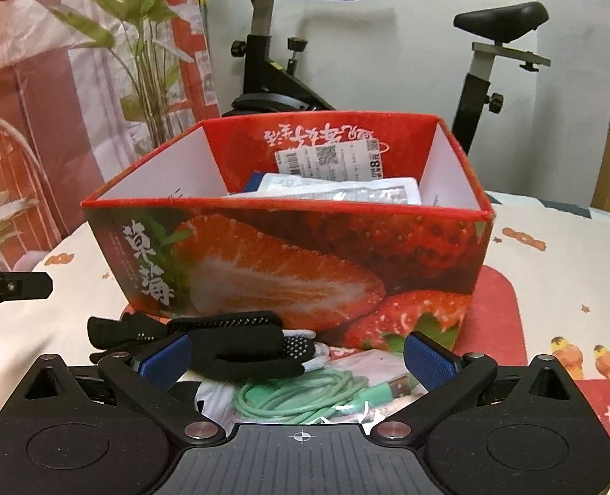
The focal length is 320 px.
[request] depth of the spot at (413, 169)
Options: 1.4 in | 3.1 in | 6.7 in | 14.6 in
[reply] 14.6 in
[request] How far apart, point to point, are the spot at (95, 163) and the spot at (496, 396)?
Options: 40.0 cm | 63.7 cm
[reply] 63.7 cm
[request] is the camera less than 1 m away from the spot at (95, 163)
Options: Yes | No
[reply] Yes
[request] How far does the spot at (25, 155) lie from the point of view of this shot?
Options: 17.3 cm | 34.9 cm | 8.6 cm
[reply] 34.9 cm
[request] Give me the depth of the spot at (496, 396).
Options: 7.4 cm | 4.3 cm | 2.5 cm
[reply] 7.4 cm
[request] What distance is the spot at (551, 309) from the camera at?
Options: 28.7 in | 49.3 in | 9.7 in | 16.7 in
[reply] 9.7 in
